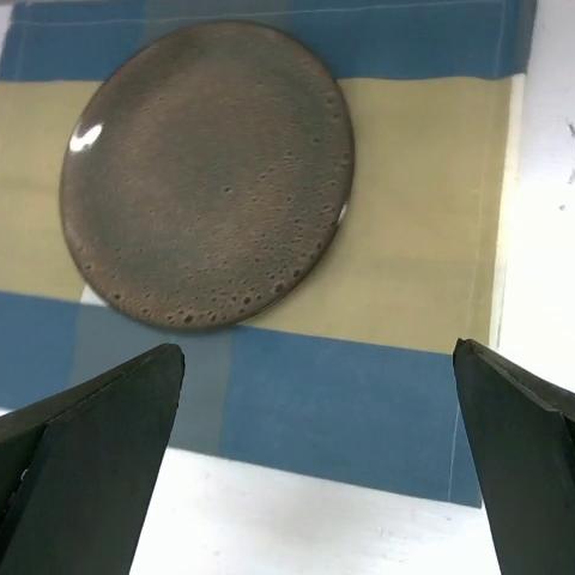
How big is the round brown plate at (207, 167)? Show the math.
Real size ≈ 23.9 cm
Opposite edges: (94, 289), (320, 63)
Size in pixels = √((320 − 94)² + (289 − 63)²) = 320 px
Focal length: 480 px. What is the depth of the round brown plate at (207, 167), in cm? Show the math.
Distance from the camera = focal length × real size ÷ size in pixels = 480 × 23.9 ÷ 320 = 35.9 cm
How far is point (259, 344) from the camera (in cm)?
34.1
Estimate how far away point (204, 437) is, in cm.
34.2
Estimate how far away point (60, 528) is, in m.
0.083
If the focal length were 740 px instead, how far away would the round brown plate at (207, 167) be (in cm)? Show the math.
Distance from the camera = focal length × real size ÷ size in pixels = 740 × 23.9 ÷ 320 = 55.3 cm
